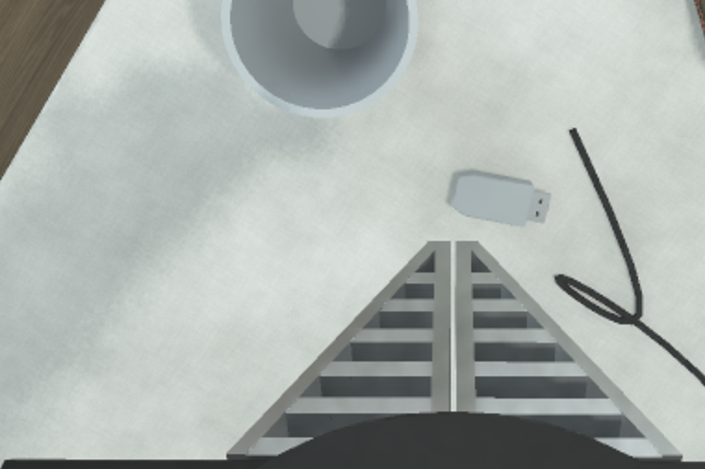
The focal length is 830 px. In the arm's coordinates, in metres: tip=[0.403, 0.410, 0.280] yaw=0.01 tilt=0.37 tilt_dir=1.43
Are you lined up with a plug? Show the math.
Plug: pixel (499, 199)
Where the gripper would land: (423, 69)
Offset right in the picture: about 0.033 m
Offset up in the picture: about -0.058 m
Picture right, in the arm's axes = (cos(yaw), sin(yaw)) = (cos(0.01), sin(0.01)) = (1.000, 0.010)
Picture up, in the arm's axes = (-sin(yaw), cos(yaw)) = (-0.010, 1.000)
Move = offset right * picture right + offset up * picture up = 0.033 * (1.000, 0.010) + (-0.058) * (-0.010, 1.000) = (0.034, -0.058) m
Goal = tip + move = (0.403, 0.410) + (0.034, -0.058) = (0.437, 0.352) m
Distance to move = sqrt(0.034^2 + (-0.058)^2) = 0.067 m
Lined up (within 0.02 m)? 0.067 >= 0.02, so no
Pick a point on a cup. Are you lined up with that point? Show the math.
Cup: pixel (320, 19)
Where the gripper would land: (423, 69)
Offset right in the picture: about -0.045 m
Offset up in the picture: about 0.023 m
Picture right, in the arm's axes = (cos(yaw), sin(yaw)) = (cos(0.01), sin(0.01)) = (1.000, 0.010)
Picture up, in the arm's axes = (-sin(yaw), cos(yaw)) = (-0.010, 1.000)
Move = offset right * picture right + offset up * picture up = -0.045 * (1.000, 0.010) + 0.023 * (-0.010, 1.000) = (-0.045, 0.023) m
Goal = tip + move = (0.403, 0.410) + (-0.045, 0.023) = (0.358, 0.433) m
Distance to move = sqrt((-0.045)^2 + 0.023^2) = 0.051 m
Lined up (within 0.02 m)? 0.051 >= 0.02, so no
